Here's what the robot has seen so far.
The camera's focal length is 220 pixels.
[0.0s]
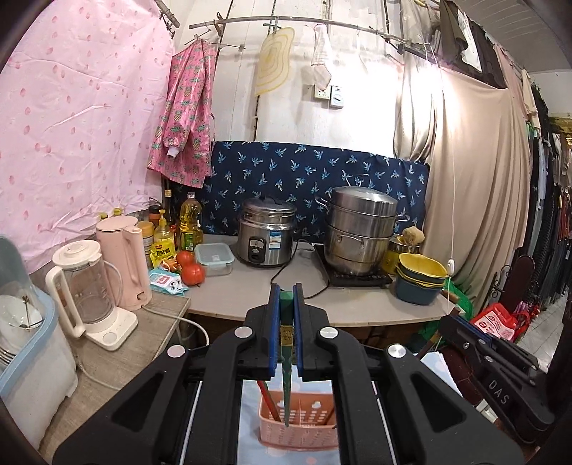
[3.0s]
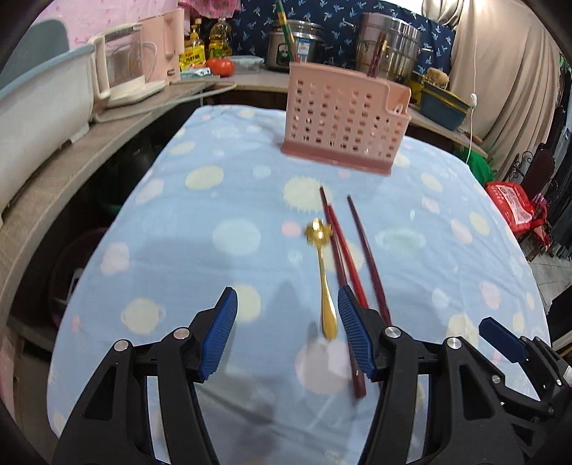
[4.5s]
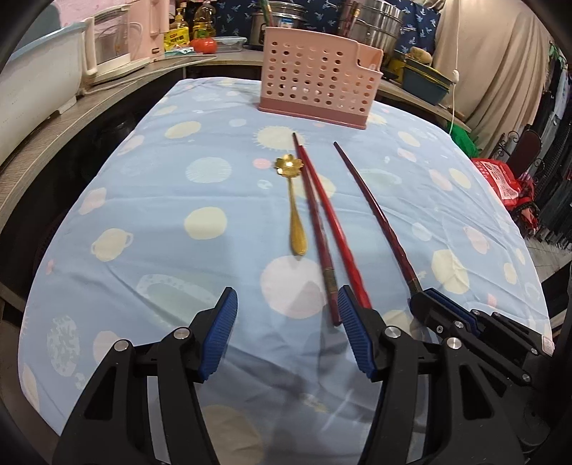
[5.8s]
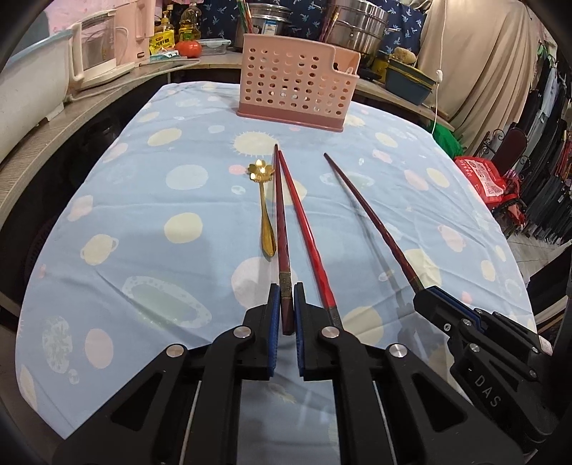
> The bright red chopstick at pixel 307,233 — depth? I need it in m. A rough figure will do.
Around 0.19m.
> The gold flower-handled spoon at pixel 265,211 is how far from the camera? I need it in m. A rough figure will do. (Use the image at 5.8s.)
I'd estimate 0.20m.
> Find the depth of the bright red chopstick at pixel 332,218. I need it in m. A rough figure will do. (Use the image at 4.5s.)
The depth is 0.19m.
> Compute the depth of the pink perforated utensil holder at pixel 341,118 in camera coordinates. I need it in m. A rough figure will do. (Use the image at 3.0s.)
Estimated at 0.27m.
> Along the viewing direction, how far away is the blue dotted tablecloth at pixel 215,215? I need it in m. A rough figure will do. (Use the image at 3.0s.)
0.23m, roughly.
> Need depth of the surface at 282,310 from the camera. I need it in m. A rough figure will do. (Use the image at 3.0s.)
The depth is 0.17m.
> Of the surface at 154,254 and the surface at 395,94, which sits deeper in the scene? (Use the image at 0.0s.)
I think the surface at 395,94.
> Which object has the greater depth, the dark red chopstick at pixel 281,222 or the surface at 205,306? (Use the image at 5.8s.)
The dark red chopstick at pixel 281,222, I'd say.
